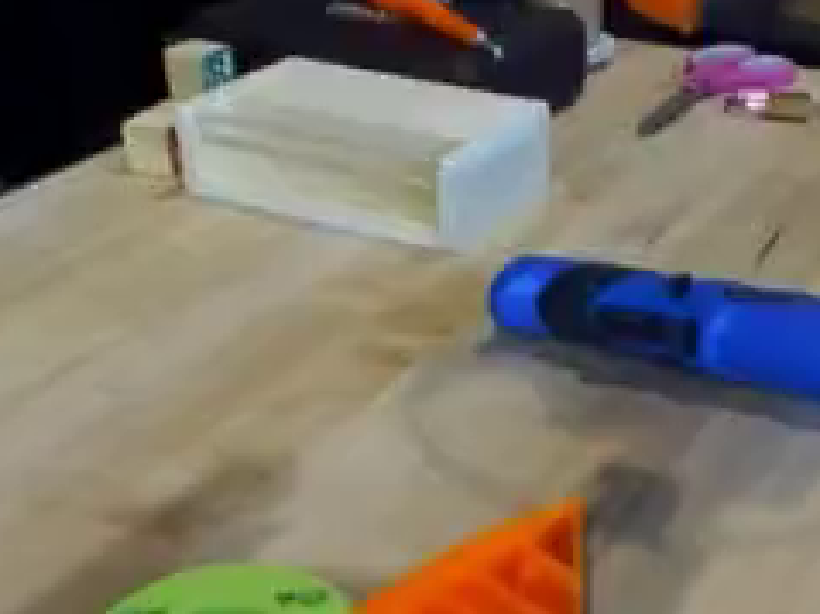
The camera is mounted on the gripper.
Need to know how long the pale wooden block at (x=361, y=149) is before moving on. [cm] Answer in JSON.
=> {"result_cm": 21.4}
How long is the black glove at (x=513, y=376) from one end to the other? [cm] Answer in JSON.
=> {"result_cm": null}
